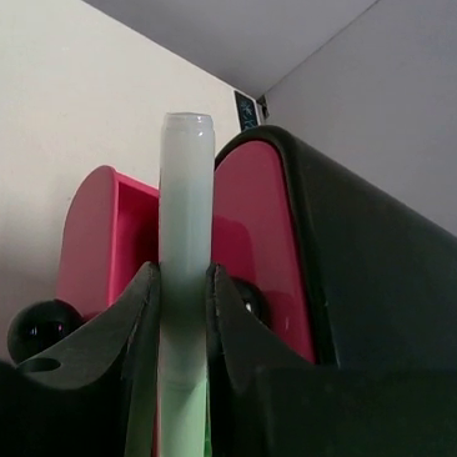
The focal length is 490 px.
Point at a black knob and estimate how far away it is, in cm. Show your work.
Pixel: (44, 324)
Endpoints: (8, 344), (72, 307)
Span in the image = √((72 − 8)² + (344 − 307)²) = 74 px
Actual span ≈ 2.7 cm
Distance = focal length × actual span ÷ span in the image = 490 × 2.7 ÷ 74 = 17.9 cm
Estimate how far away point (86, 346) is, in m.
0.08
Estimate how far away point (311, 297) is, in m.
0.18
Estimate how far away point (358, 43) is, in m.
0.57
